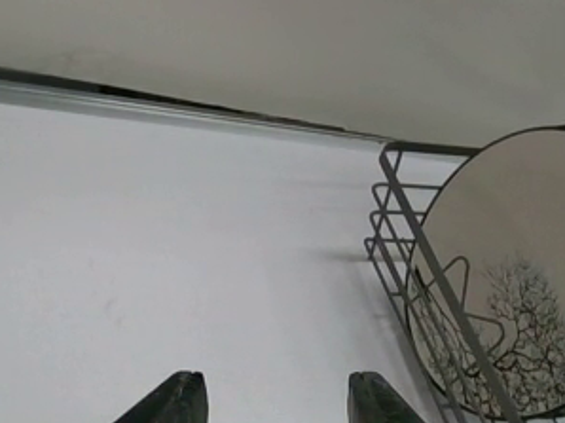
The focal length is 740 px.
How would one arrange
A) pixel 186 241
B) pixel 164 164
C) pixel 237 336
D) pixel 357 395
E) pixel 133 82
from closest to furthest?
pixel 357 395
pixel 237 336
pixel 186 241
pixel 164 164
pixel 133 82

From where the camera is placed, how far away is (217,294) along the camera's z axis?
0.563 m

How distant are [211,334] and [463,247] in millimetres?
201

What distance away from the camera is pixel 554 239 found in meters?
0.504

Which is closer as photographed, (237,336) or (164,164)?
(237,336)

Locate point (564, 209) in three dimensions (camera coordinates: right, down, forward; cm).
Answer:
(19.1, -0.1, 50.2)

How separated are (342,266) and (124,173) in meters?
0.199

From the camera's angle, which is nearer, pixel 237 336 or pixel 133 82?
pixel 237 336

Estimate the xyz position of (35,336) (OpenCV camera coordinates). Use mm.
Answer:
(-163, 83, 485)

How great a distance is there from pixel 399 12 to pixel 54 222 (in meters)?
0.384

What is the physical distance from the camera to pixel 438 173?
0.787 m

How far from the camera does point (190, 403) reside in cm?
12.8

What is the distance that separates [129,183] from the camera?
0.626m

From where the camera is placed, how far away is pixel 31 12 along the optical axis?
0.661 meters

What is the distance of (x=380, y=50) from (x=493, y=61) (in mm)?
131

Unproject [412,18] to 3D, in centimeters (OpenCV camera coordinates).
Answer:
(12.6, -18.5, 74.0)

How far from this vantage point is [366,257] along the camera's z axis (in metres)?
0.651

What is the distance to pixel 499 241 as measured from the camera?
540 mm

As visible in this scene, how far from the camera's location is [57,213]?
57.4 cm

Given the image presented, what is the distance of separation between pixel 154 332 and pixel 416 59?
41.7cm

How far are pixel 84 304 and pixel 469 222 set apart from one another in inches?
11.36

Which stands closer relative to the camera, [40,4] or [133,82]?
[40,4]

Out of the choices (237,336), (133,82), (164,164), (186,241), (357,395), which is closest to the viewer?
(357,395)
